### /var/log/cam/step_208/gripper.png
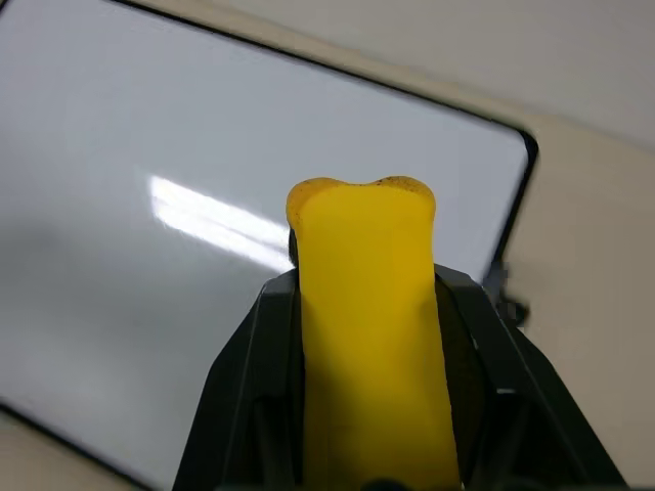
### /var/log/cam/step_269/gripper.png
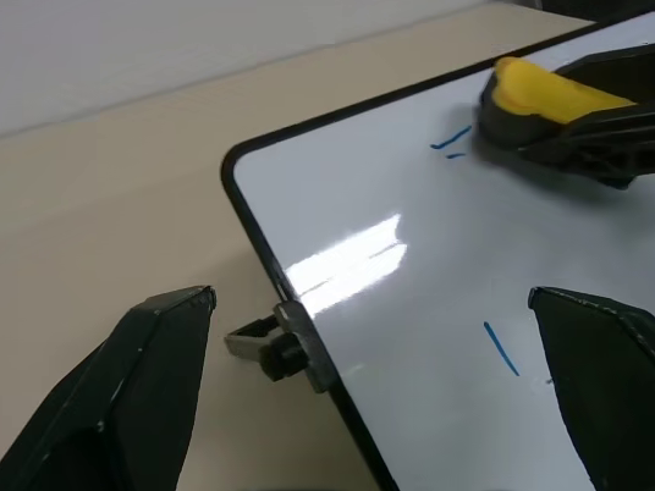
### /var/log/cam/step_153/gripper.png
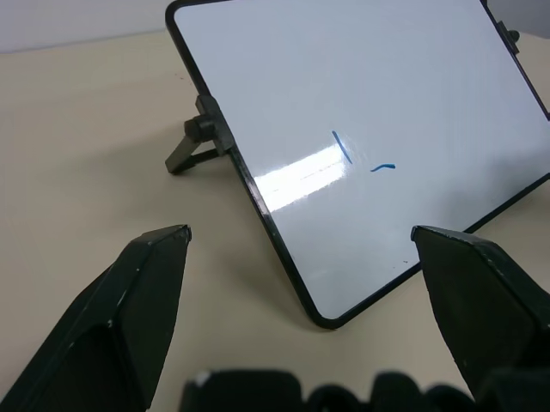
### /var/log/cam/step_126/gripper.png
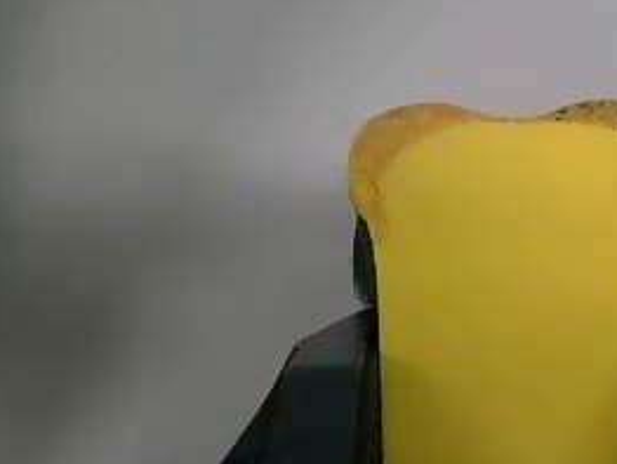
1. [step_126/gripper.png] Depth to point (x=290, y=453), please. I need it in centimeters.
7.0 centimeters
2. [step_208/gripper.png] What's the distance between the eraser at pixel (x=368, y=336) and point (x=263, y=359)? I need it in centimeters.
2.4 centimeters
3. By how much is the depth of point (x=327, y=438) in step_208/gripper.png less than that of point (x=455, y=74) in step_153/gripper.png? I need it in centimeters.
18.8 centimeters
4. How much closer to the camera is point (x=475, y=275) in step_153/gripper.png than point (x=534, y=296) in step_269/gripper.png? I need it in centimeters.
3.2 centimeters
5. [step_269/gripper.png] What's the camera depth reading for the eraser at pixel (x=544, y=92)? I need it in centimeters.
17.9 centimeters
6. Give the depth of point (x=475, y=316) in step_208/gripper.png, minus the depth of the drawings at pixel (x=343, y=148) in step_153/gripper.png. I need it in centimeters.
-13.1 centimeters
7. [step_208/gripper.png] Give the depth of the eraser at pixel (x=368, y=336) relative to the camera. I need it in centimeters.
8.0 centimeters
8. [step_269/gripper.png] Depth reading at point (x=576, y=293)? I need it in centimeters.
9.4 centimeters
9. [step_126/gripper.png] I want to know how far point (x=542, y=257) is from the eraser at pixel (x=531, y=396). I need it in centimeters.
1.3 centimeters
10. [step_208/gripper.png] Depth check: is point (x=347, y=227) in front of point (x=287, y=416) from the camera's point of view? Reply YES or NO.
NO
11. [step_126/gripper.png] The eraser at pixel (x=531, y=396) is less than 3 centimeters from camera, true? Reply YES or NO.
NO
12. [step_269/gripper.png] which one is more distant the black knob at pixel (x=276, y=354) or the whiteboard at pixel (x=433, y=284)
The whiteboard
